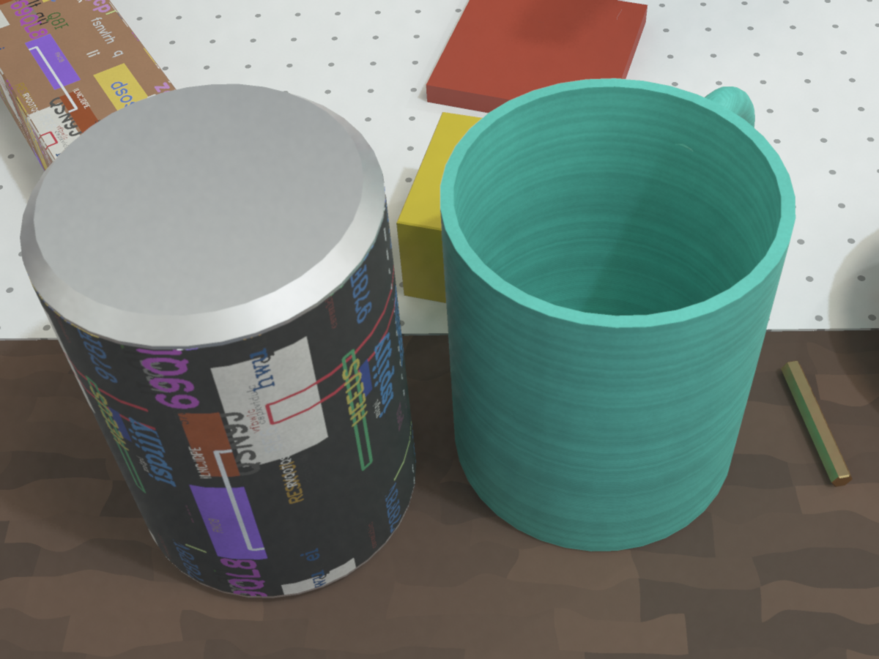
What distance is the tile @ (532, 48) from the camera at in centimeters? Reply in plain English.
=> It's 42 centimeters away.
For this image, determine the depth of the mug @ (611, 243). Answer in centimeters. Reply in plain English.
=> That's 32 centimeters.
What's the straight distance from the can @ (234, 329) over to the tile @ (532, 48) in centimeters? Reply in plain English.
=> My estimate is 24 centimeters.
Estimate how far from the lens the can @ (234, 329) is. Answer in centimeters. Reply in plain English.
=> Roughly 22 centimeters from the viewpoint.
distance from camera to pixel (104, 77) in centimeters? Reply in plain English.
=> It's about 38 centimeters away.
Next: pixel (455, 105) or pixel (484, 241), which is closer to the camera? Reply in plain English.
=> pixel (484, 241)
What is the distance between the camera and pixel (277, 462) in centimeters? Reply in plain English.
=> Around 25 centimeters.
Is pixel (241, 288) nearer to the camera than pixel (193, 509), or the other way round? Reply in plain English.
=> Pixel (241, 288) sits closer.
